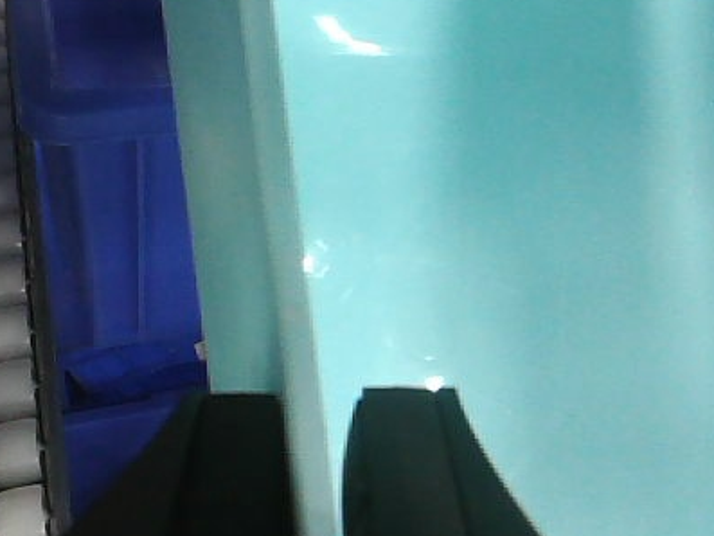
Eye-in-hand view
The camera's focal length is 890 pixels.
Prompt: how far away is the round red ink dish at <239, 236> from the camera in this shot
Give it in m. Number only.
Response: Round red ink dish not visible.

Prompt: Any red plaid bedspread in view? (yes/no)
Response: No.

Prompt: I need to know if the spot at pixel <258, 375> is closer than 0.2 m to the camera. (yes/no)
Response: Yes.

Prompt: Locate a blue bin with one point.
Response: <558, 252>

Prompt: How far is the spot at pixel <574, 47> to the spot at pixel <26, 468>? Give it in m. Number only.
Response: 0.318

